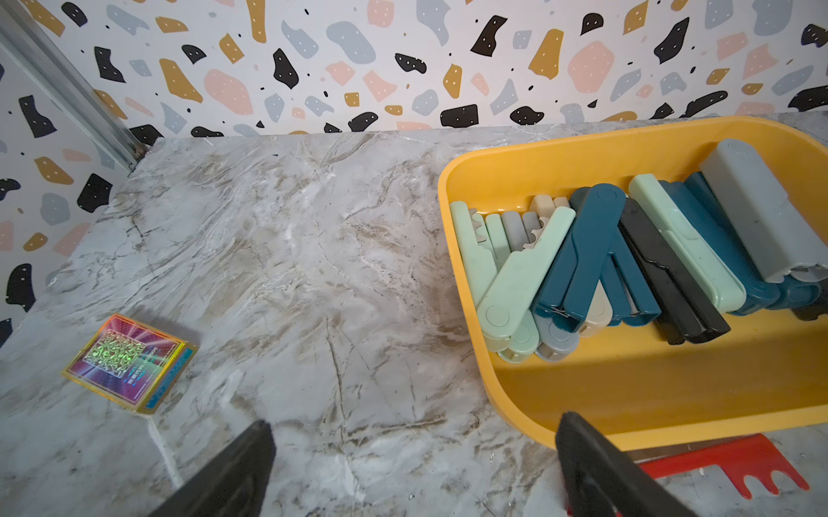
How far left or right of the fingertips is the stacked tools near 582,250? right 5.6 inches
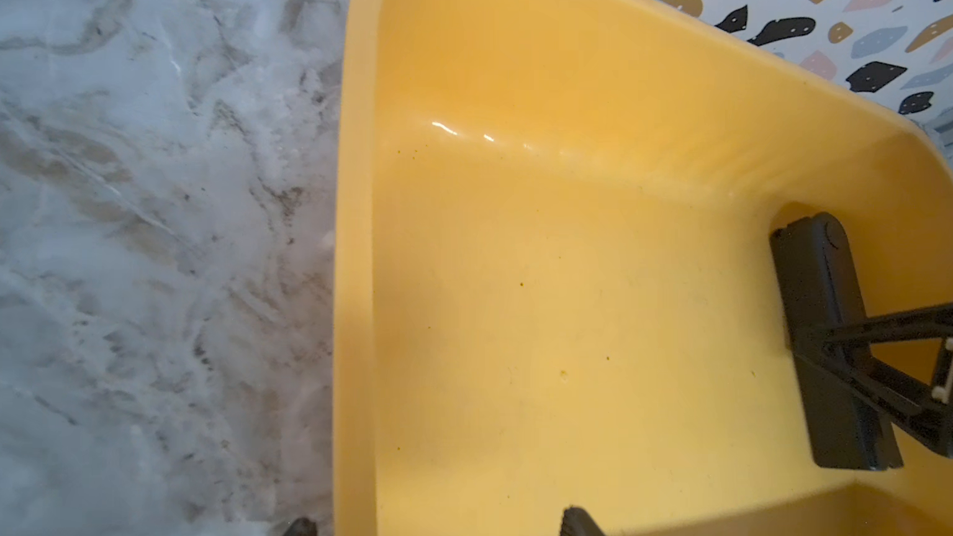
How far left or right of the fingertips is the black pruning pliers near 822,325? right 8.1 inches
